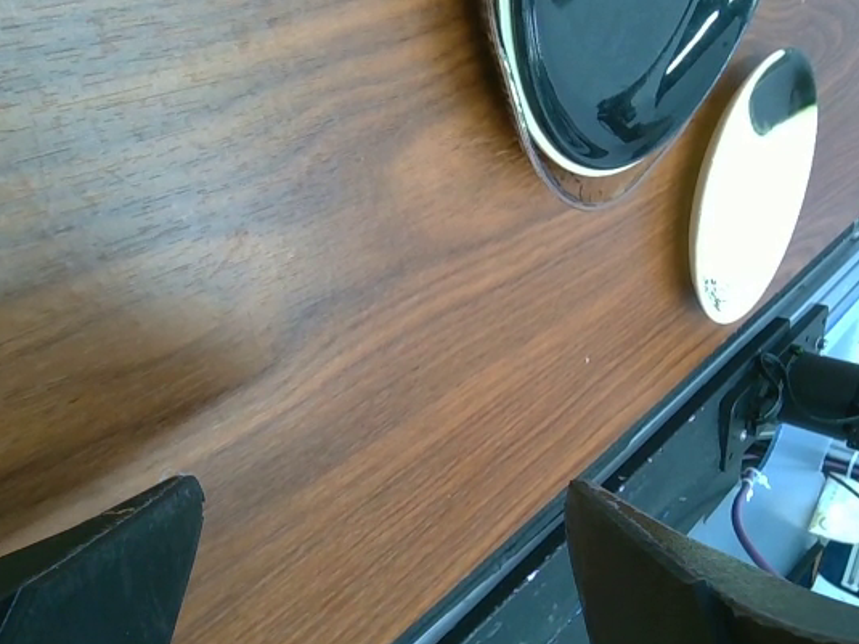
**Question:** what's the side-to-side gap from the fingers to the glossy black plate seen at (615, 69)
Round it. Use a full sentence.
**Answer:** The lateral move that lines the hand up with the glossy black plate seen at (615, 69) is 8 cm right.

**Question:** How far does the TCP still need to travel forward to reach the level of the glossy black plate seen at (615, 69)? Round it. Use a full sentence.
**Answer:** The axial distance from the jaws to the glossy black plate seen at (615, 69) is 15 cm.

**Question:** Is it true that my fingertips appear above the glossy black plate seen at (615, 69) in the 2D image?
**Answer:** No.

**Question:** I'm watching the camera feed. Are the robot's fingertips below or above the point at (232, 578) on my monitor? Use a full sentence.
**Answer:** In the photo, the robot's fingertips are above the point at (232, 578).

